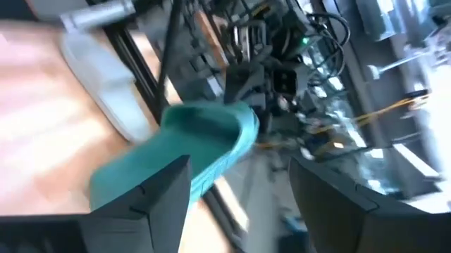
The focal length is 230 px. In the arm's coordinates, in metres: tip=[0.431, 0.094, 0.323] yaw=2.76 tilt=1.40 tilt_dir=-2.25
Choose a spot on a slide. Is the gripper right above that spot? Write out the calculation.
Slide: pixel (190, 147)
Spot straight below the gripper: left of the picture
Gap right in the picture ≈ 0.072 m
Gap up in the picture ≈ 0.122 m
Picture right, in the arm's axes = (cos(yaw), sin(yaw)) = (cos(2.76), sin(2.76)) = (-0.928, 0.372)
Picture up, in the arm's axes = (-sin(yaw), cos(yaw)) = (-0.372, -0.928)
Move = gap right * picture right + gap up * picture up = 0.072 * (-0.928, 0.372) + 0.122 * (-0.372, -0.928) = (-0.112, -0.086) m
Target = tip + move = (0.431, 0.094) + (-0.112, -0.086) = (0.319, 0.008) m
Length of the move = sqrt((-0.112)^2 + (-0.086)^2) = 0.141 m
Lined up (within 0.02 m)? 0.141 >= 0.02, so no
